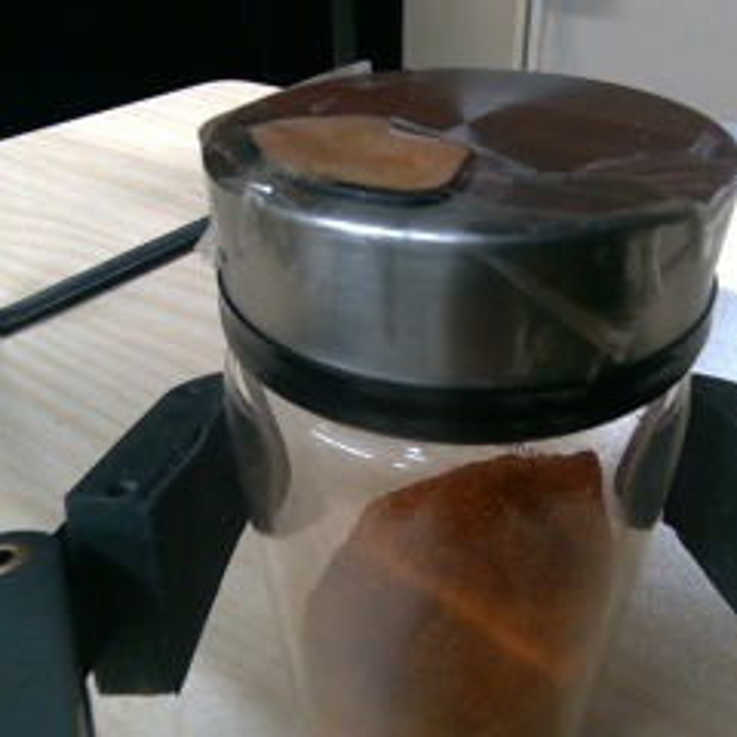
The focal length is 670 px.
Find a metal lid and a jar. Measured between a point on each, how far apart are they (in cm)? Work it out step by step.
Metal lid: pixel (517, 280), depth ≈ 5.8 cm
Jar: pixel (468, 302), depth ≈ 5.9 cm
Gap in the image plane ≈ 0.4 cm
Depth gap = 5.9 - 5.8 = 0.1 cm
Total distance = √(gap in the image plane² + depth gap²) = √(0.4² + 0.1²) = 0.4 cm
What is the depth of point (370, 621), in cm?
8.0
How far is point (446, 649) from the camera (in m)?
0.079
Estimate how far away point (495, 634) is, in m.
0.078
